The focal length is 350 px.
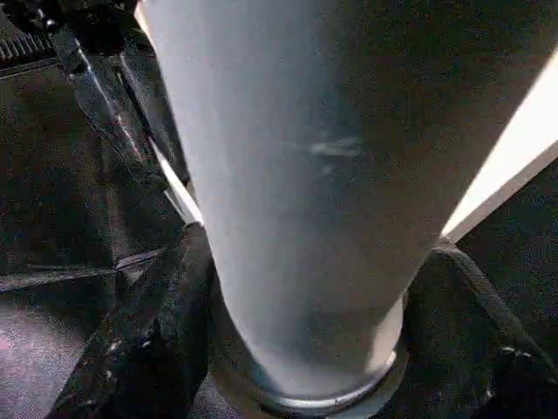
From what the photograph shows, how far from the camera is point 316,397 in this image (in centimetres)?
8.7

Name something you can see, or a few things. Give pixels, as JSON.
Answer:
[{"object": "tube", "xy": [297, 175]}]
